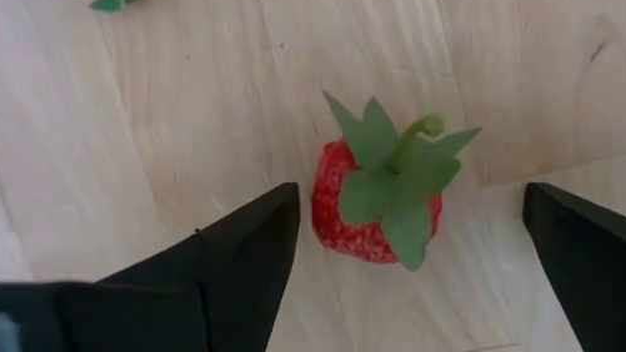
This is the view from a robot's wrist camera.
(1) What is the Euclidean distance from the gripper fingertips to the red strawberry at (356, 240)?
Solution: 2.1 cm
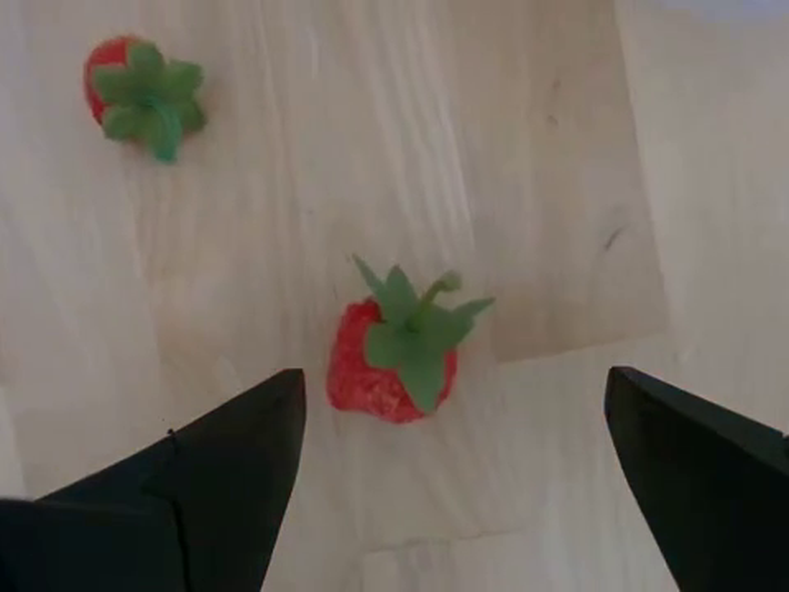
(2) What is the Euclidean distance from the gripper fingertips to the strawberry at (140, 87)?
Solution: 10.8 cm
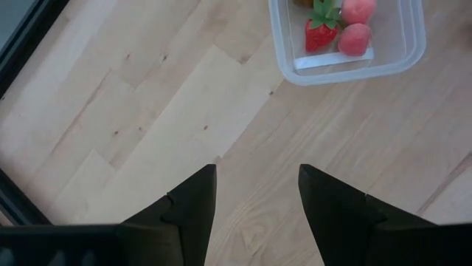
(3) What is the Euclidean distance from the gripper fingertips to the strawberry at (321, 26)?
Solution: 18.8 cm
